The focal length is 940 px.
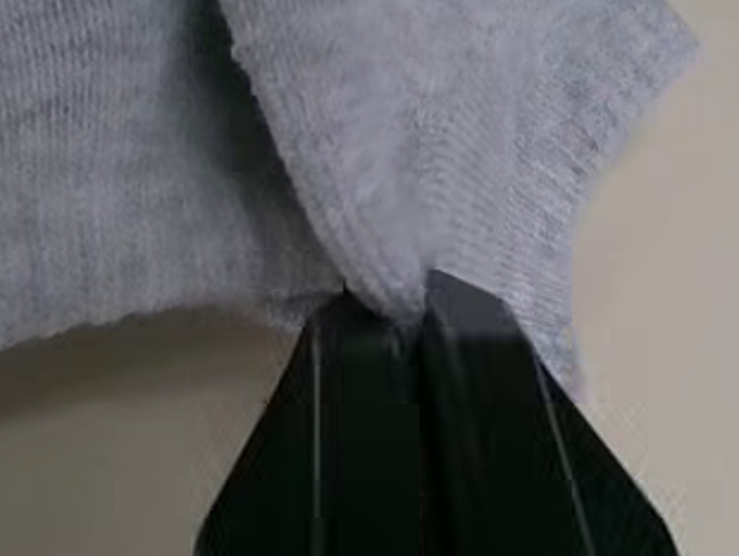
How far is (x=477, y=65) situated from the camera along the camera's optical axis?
0.12 meters

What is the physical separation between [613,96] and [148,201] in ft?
0.25

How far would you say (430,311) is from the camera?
0.08 meters

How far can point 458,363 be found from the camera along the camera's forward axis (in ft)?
0.24

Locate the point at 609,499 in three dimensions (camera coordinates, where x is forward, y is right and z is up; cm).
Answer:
(6.7, 1.7, -1.5)

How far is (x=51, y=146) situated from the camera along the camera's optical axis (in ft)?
0.28

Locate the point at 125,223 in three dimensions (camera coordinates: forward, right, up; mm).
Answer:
(89, -24, 5)

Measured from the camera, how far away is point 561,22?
0.443 ft

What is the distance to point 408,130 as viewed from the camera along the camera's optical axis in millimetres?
96

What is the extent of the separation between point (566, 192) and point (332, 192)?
0.05 meters

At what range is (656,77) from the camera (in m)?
0.14

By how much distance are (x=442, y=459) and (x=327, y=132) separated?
0.03m

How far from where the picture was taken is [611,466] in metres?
0.07

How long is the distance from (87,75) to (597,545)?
6.0cm

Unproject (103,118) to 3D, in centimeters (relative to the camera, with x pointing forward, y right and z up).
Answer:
(8.8, -2.6, 1.5)

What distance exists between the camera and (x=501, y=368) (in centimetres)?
7.3

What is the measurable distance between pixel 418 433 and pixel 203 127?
41mm

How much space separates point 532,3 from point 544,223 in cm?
3.3
